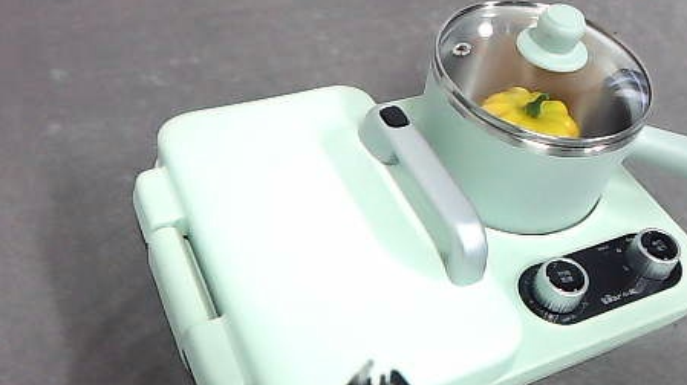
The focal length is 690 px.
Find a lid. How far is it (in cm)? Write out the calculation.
Pixel: (543, 51)
Endpoints: (435, 54), (649, 94)
Apparent span = √((649 - 435)² + (94 - 54)²) = 218 px
Actual span ≈ 14.9 cm
Depth = focal length · actual span / apparent span = 690 · 14.9 / 218 = 47.2 cm
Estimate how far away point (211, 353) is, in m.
0.383
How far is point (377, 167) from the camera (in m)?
0.479
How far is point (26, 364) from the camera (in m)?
0.447
